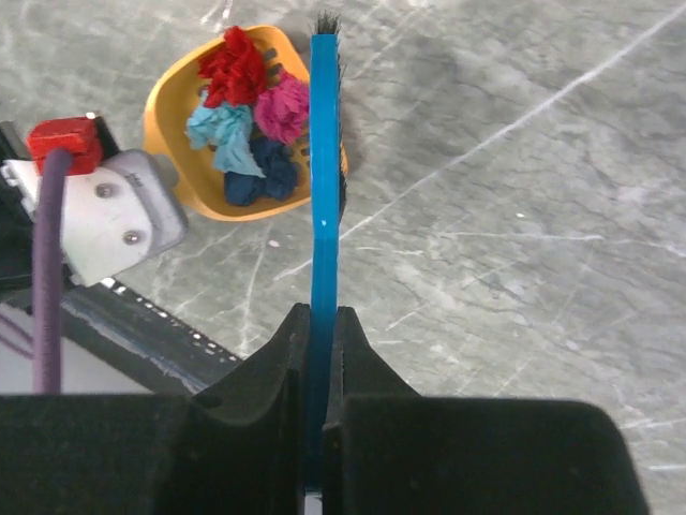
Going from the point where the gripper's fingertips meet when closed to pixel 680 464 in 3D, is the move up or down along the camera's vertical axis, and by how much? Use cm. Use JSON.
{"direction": "down", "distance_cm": 13.0}

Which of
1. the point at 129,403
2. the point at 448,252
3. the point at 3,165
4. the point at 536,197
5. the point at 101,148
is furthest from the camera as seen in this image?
the point at 448,252

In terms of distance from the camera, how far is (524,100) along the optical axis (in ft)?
0.804

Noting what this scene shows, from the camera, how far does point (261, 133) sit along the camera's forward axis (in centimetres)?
29.6

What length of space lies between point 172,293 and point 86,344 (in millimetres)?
152

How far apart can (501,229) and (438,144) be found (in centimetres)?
6.5

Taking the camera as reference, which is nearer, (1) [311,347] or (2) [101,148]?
(1) [311,347]

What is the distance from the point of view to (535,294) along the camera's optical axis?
29.9 centimetres

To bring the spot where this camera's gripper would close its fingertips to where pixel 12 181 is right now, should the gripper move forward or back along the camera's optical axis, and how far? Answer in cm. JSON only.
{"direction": "forward", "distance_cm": 5.5}

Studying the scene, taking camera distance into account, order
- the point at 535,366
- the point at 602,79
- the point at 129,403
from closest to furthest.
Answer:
the point at 129,403
the point at 602,79
the point at 535,366

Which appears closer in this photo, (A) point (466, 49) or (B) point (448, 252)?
(A) point (466, 49)

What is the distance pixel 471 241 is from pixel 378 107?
101mm

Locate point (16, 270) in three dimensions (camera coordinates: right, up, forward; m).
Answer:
(-0.151, -0.006, 0.214)

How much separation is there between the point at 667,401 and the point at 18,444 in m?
0.375

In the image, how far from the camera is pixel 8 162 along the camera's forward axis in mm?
200

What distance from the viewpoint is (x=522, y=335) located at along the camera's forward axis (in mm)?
317

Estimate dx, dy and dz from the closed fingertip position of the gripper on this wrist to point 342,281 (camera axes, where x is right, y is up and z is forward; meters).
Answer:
(0.005, 0.000, 0.194)

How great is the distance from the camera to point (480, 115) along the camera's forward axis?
256mm

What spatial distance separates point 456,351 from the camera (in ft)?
1.124

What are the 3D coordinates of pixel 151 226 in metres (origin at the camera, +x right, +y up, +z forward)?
(-0.075, 0.012, 0.181)

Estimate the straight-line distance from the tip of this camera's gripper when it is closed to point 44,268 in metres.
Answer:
0.094

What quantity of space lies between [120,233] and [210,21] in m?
0.166

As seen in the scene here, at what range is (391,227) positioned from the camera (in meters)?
0.309

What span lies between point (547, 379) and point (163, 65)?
1.110 ft

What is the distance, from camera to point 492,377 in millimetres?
344

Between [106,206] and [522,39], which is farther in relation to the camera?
[522,39]

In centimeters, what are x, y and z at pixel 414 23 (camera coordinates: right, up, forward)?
(3.8, 12.3, 24.3)
